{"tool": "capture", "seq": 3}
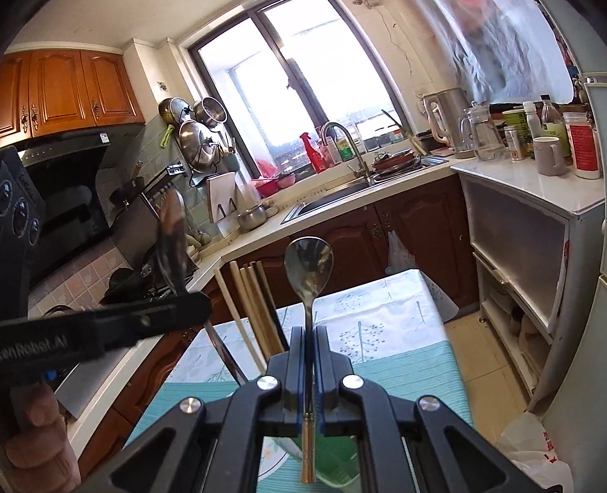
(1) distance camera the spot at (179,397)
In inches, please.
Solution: 17.2
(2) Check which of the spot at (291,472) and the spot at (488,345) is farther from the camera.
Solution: spot at (488,345)
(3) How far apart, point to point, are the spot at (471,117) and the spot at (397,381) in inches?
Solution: 33.5
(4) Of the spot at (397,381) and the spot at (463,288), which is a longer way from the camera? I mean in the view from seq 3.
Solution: spot at (463,288)
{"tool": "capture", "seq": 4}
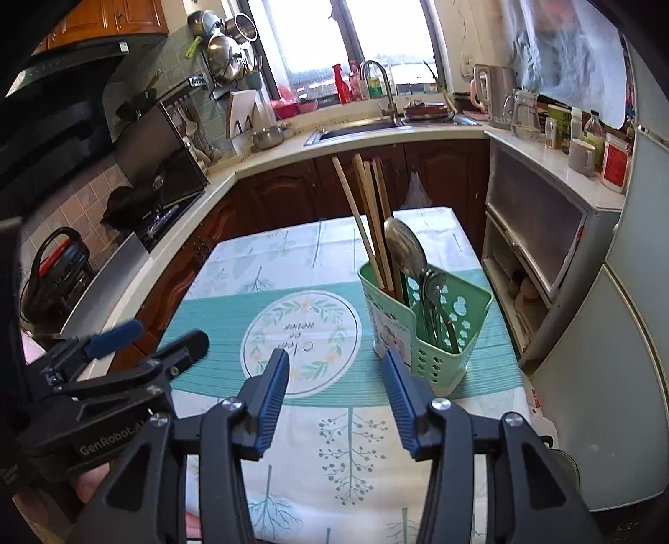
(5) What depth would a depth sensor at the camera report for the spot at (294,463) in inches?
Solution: 10.1
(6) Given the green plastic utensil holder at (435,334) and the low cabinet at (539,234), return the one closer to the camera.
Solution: green plastic utensil holder
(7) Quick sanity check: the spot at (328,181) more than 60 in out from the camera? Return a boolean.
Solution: False
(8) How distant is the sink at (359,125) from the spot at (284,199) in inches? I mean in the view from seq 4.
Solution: 23.1
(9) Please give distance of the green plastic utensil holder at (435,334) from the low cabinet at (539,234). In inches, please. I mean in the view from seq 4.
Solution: 25.7
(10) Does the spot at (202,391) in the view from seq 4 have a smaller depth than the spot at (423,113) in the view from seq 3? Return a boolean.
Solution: True
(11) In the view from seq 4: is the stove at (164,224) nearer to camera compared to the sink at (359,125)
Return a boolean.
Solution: True
